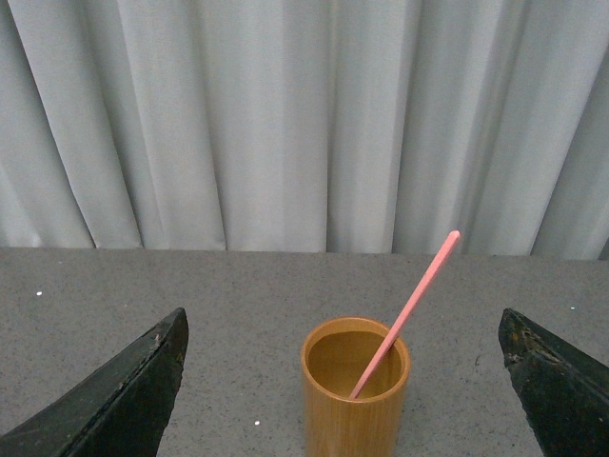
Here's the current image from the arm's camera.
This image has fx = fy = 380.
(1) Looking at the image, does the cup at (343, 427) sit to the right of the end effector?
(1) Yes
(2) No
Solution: 1
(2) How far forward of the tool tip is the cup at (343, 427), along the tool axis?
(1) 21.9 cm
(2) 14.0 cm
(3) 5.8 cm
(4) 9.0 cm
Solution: 4
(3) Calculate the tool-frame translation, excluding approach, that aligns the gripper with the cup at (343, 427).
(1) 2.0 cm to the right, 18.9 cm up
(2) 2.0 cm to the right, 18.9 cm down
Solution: 2
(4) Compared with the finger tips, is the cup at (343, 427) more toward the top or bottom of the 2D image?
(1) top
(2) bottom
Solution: 2
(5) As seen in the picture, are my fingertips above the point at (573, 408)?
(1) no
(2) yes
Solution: 2
